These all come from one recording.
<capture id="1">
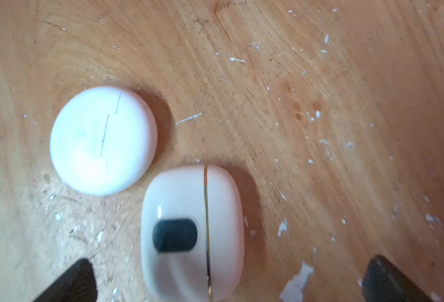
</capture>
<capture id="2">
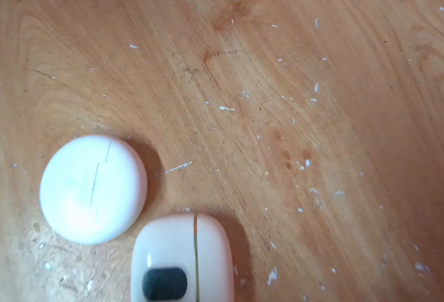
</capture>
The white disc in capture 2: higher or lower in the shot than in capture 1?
lower
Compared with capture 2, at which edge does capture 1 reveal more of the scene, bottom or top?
bottom
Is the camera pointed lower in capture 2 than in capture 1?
no
